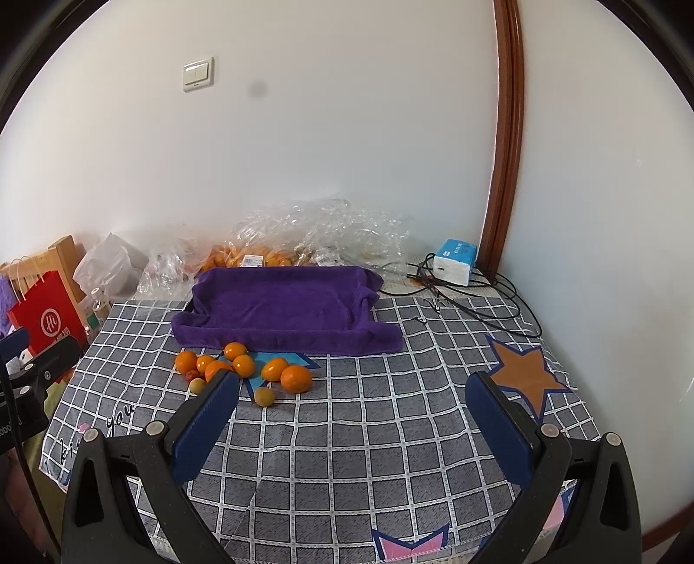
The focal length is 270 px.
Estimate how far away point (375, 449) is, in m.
0.271
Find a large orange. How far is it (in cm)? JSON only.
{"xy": [295, 378], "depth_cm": 32.6}
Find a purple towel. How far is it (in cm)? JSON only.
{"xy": [316, 310], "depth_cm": 48.3}
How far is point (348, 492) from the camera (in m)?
0.228
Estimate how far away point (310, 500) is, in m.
0.218
